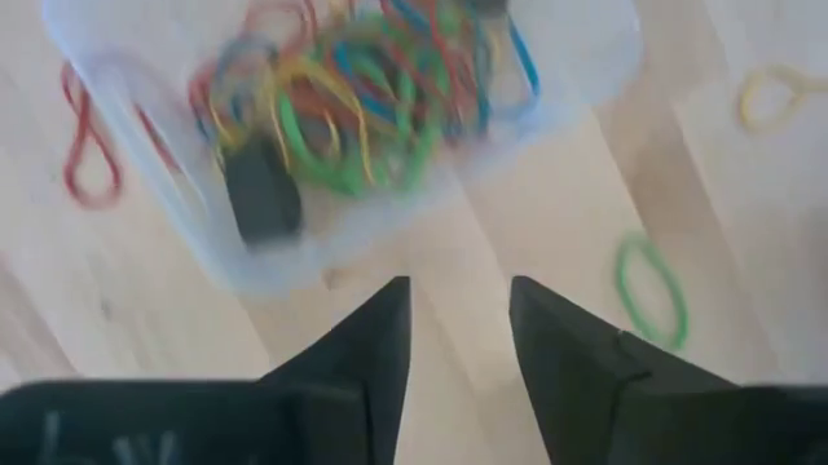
Looking through the camera, the small black clip-like block near (263, 191) is about 19.0 cm away.
The real-world width of the small black clip-like block near (263, 191) is close to 2.9 cm.
